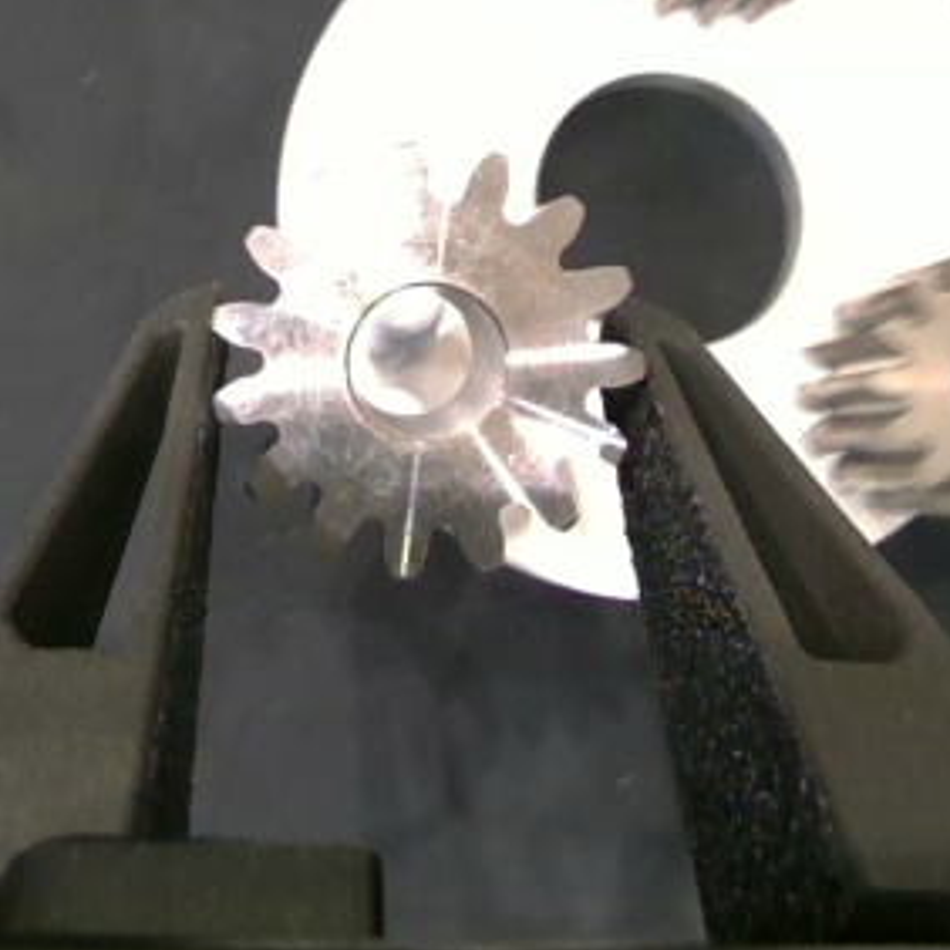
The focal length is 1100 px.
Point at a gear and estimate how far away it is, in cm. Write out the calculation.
Pixel: (436, 362)
Edge pixels: (271, 448), (625, 275)
Size in the image = √((625 − 271)² + (448 − 275)²) = 394 px
Real size ≈ 3.7 cm
Depth = focal length × real size ÷ size in the image = 1100 × 3.7 ÷ 394 = 10.3 cm
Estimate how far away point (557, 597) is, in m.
0.199
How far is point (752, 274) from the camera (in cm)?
20.5
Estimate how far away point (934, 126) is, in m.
0.201
